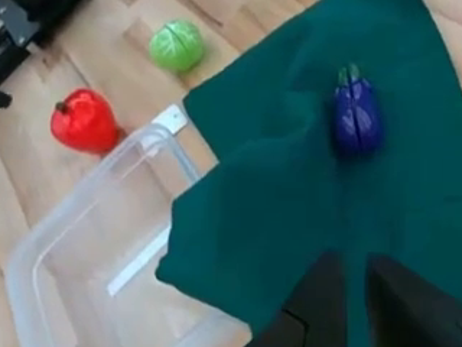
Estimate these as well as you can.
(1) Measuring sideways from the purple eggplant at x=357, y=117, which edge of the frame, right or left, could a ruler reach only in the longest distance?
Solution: Left.
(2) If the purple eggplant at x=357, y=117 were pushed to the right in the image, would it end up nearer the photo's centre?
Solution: No.
